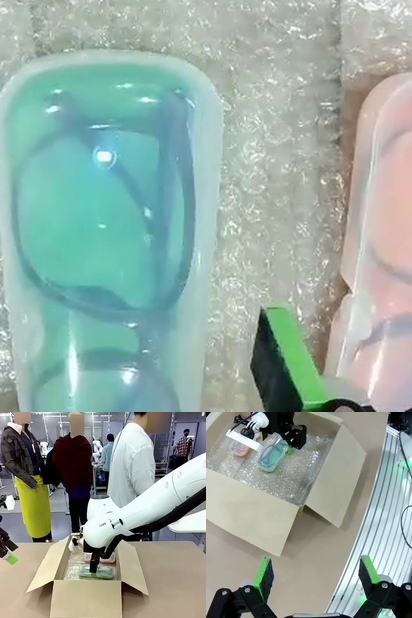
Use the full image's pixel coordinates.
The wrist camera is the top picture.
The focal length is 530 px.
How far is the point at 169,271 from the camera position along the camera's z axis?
14.9 centimetres

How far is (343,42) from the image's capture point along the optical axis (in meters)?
0.162

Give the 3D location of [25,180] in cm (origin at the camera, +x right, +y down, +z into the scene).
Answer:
(-4.6, -0.6, 13.1)

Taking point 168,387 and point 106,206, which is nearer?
point 106,206

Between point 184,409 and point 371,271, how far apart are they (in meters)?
0.080

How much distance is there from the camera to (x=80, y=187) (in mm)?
134

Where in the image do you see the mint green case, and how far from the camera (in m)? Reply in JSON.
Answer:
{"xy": [106, 263], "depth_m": 0.142}

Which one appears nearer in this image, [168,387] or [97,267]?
[97,267]

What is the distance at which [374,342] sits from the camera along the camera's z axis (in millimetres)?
178

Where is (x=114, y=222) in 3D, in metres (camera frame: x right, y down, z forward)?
(-0.024, 0.005, 0.139)

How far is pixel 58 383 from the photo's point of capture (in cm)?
15.4

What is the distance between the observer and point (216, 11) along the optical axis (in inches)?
5.89

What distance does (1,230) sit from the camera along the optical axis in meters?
0.143

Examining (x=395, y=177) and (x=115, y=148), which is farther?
(x=395, y=177)

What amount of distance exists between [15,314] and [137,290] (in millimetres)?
38

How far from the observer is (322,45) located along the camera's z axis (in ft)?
0.528

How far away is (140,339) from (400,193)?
91 mm

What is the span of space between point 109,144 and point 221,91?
44 millimetres
